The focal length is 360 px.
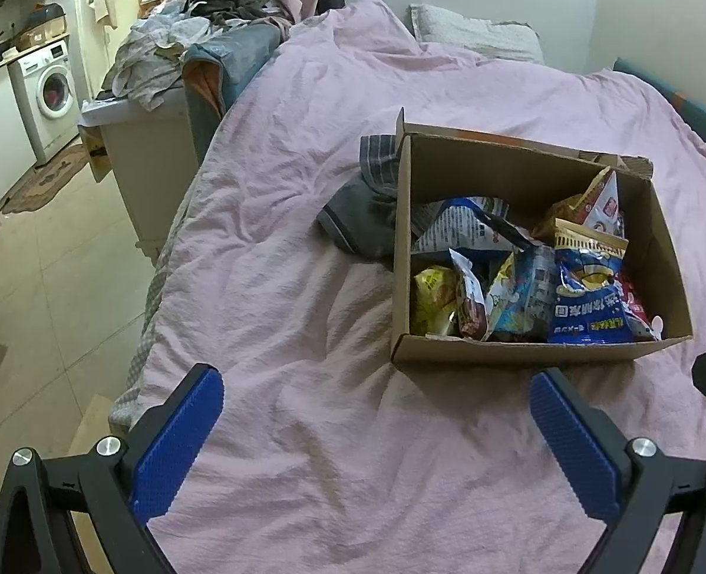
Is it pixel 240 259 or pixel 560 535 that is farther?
pixel 240 259

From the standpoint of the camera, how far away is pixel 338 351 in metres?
0.321

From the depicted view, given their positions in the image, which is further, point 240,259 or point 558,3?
point 558,3

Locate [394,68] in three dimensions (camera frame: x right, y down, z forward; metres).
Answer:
(0.107, -0.596, 0.862)

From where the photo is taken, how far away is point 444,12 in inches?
48.54

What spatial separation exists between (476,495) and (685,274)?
45.6cm

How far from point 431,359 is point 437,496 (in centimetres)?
11.2

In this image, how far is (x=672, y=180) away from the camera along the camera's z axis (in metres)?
0.554

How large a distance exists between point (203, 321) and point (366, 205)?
216mm

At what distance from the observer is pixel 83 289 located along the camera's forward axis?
1003 millimetres

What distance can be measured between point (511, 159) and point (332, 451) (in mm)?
295

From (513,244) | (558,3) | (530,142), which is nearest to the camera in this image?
(513,244)

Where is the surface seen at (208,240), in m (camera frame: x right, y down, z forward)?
(-0.164, -0.051, 0.387)

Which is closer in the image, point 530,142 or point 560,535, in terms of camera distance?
point 560,535

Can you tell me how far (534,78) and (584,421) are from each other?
1.143 meters

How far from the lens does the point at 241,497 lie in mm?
220

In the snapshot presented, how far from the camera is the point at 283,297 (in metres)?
0.354

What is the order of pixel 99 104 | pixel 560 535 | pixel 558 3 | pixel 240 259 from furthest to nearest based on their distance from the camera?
pixel 558 3 > pixel 99 104 > pixel 240 259 > pixel 560 535

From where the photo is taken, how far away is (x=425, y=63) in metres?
0.899

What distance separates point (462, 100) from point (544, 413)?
0.877 metres

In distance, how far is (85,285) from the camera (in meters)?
1.016

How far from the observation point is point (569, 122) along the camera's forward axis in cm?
70.8

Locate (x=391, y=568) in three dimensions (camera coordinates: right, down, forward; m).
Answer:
(0.021, 0.188, 0.188)
